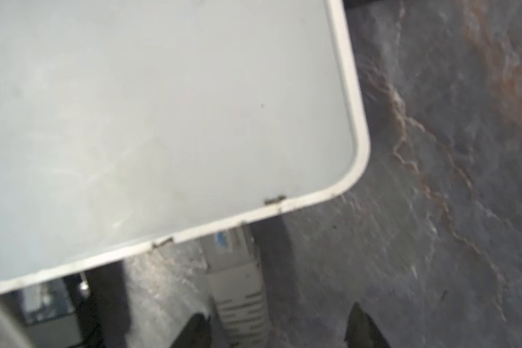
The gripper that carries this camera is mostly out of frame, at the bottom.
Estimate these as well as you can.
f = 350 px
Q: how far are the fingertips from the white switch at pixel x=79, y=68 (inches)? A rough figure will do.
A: 3
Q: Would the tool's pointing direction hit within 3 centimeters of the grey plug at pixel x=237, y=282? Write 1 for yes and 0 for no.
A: 1
